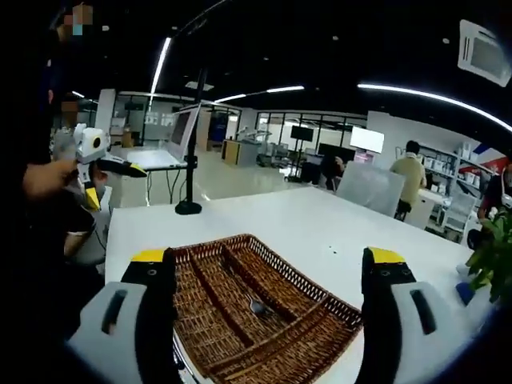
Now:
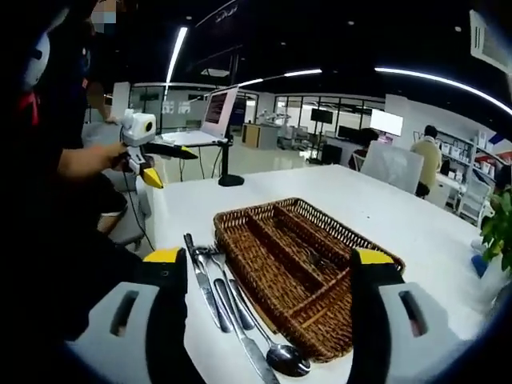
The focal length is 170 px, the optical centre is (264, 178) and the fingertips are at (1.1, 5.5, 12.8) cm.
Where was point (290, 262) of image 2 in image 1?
[225, 311]
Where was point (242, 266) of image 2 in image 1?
[177, 308]
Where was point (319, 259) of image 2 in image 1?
[263, 307]
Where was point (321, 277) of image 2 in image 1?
[261, 328]
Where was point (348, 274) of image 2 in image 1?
[296, 325]
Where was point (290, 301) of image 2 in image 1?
[222, 350]
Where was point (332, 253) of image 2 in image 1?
[276, 303]
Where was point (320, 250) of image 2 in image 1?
[265, 297]
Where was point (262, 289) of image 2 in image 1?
[193, 335]
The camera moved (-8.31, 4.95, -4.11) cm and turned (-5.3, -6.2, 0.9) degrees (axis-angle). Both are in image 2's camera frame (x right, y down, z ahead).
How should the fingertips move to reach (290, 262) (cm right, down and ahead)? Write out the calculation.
Match in image 1: (225, 311)
Lens distortion: too large to triangulate
Estimated depth: about 27.3 cm
Right of the camera: about 4.7 cm
Down from the camera: about 14.8 cm
Offset = (right, down, depth) - fingertips = (4.7, 14.8, 27.3) - (1.1, 5.5, 12.8) = (3.6, 9.3, 14.5) cm
Would closing now pinch that exact spot? no
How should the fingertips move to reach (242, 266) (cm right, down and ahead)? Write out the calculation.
Match in image 1: (177, 308)
Lens distortion: too large to triangulate
Estimated depth: about 24.0 cm
Right of the camera: about -3.4 cm
Down from the camera: about 13.7 cm
Offset = (right, down, depth) - fingertips = (-3.4, 13.7, 24.0) - (1.1, 5.5, 12.8) = (-4.5, 8.2, 11.2) cm
Would closing now pinch that exact spot? no
